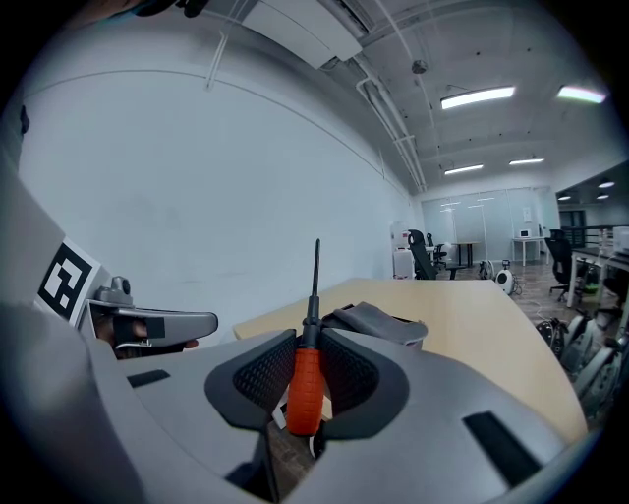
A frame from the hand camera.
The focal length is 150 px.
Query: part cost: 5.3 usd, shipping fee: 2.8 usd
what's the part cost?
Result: 5.3 usd
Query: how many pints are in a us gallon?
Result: there are 8 pints in a us gallon.
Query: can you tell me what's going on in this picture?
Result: a gripper holds a tool with an orange handle and a dark shaft near a light wood-coloured table, in an office-like room with a big white wall and chairs in the background.
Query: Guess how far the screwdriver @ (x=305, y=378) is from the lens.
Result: 8.6 cm
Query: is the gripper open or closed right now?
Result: it's closed around the orange handle of a tool.
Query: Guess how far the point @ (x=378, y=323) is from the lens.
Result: 33.0 cm
